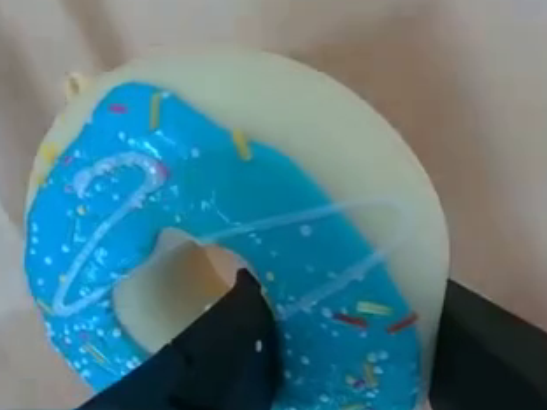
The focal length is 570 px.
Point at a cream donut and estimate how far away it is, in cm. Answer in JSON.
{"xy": [221, 165], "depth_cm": 7.5}
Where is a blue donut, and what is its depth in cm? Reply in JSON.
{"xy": [155, 172], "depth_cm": 7.9}
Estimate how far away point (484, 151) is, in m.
0.13
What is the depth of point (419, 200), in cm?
8.1
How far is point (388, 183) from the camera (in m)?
0.08
